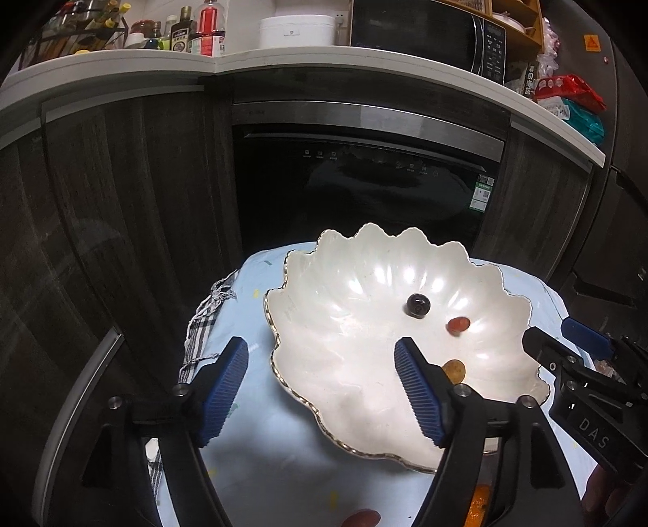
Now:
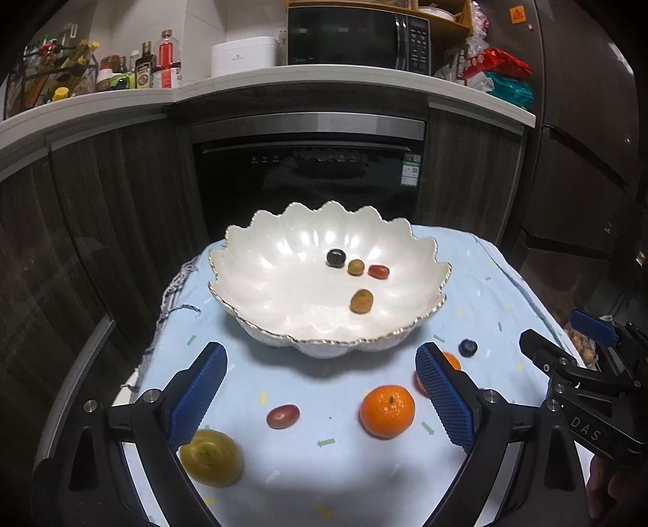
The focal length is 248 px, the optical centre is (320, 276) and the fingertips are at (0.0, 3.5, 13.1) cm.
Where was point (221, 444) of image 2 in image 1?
out of view
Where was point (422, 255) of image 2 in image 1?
[514, 316]
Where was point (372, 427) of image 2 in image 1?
out of view
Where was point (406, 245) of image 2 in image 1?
[494, 297]
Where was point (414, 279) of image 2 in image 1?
[503, 344]
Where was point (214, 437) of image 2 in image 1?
out of view
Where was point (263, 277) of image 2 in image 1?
[330, 326]
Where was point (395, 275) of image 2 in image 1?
[479, 332]
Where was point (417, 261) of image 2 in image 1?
[508, 321]
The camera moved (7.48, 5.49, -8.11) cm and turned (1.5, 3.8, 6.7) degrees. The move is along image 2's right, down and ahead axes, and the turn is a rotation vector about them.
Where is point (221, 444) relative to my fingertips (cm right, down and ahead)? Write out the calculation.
In image 1: out of view, so can't triangulate
Depth by eye ≈ 13.5 cm
Right of the camera ≈ -7.0 cm
Down from the camera ≈ 11.8 cm
From the fingertips = (right, down, depth) - fingertips = (-7.0, 11.8, 13.5) - (0.0, 3.5, 13.1) = (-7.0, 8.3, 0.4) cm
Between the fingers? no
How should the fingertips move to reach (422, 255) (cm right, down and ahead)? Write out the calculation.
In image 1: (514, 316)
Lens distortion: too large to triangulate
Depth by eye ≈ 31.2 cm
Right of the camera ≈ 13.7 cm
Down from the camera ≈ -2.8 cm
From the fingertips = (right, down, depth) - fingertips = (13.7, -2.8, 31.2) - (0.0, 3.5, 13.1) = (13.7, -6.3, 18.1) cm
Between the fingers? no
